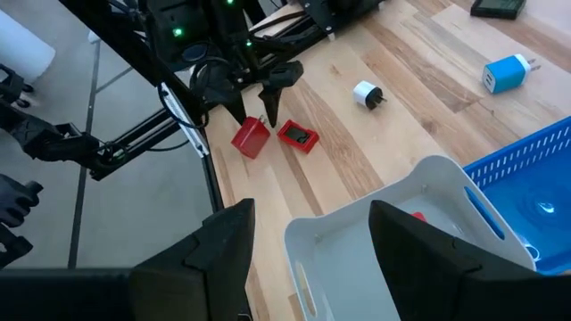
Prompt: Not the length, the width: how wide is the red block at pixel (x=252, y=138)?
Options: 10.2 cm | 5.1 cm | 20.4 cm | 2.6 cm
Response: 5.1 cm

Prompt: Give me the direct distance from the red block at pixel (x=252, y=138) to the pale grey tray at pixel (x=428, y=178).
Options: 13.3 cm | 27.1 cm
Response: 27.1 cm

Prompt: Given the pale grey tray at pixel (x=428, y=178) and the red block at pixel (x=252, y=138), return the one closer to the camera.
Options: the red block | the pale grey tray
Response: the pale grey tray

